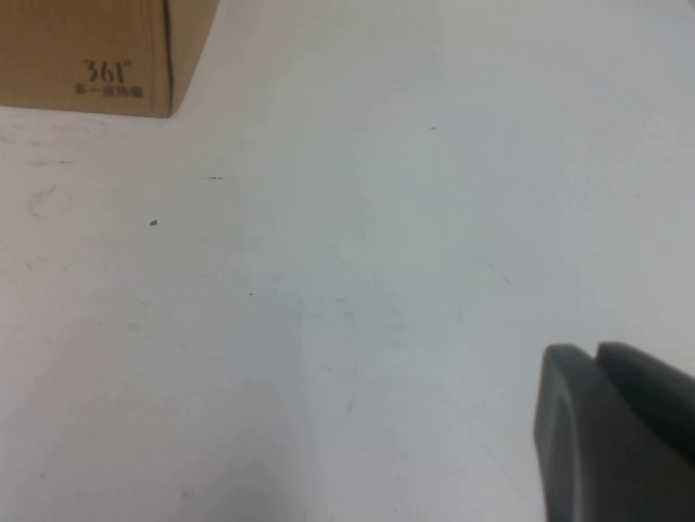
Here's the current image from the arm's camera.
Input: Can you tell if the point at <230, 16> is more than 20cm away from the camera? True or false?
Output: true
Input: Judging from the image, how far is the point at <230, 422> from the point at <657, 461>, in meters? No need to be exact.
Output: About 0.21m apart.
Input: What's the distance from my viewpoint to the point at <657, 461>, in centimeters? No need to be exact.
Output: Around 7cm.
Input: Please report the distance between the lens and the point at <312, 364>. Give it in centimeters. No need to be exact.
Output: 28cm, roughly.
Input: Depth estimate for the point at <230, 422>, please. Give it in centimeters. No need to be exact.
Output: 26cm.
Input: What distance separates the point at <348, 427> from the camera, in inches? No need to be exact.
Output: That's 10in.
